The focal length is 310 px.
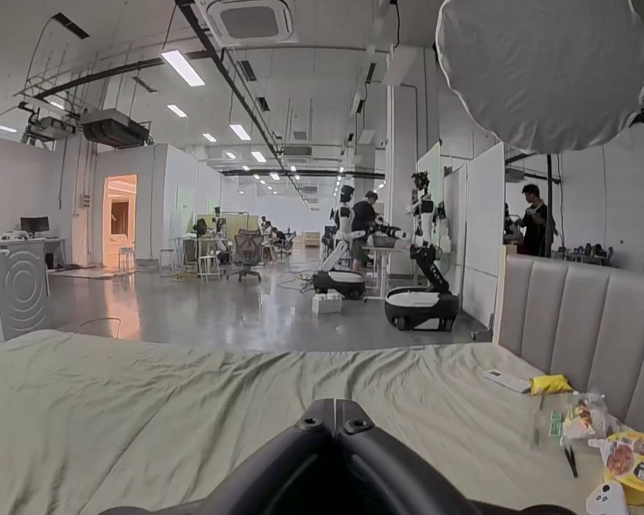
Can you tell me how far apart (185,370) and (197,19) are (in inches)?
167.53

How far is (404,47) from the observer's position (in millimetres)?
3653

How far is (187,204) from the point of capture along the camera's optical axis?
734.5 cm

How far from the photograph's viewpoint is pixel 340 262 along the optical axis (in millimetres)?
4634

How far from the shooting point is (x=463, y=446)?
0.49m

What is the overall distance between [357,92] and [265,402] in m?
7.23

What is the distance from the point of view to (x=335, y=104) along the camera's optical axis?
23.042ft

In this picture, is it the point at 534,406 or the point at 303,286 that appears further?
the point at 303,286

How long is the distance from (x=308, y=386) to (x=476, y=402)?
0.44 metres

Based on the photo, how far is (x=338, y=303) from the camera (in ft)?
11.55

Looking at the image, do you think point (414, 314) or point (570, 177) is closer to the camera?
point (414, 314)

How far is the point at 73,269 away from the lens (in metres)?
5.63

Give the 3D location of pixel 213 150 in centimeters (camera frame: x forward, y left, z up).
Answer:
(757.9, 287.6, 283.9)

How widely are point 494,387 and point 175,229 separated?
7.48 m

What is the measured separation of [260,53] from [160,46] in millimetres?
2445

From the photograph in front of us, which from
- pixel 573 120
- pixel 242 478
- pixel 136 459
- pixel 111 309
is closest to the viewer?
pixel 242 478

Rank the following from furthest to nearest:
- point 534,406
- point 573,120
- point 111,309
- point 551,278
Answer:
point 111,309 → point 573,120 → point 551,278 → point 534,406

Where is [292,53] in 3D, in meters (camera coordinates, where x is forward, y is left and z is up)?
(5.846, 0.691, 4.477)

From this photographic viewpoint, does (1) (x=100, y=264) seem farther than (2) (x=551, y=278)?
Yes

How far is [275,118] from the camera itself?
7571 millimetres

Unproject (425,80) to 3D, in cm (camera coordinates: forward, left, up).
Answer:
(569.7, -215.5, 382.6)

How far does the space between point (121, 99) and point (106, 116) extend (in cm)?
90.9

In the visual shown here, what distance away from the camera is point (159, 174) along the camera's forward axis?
6.49 metres
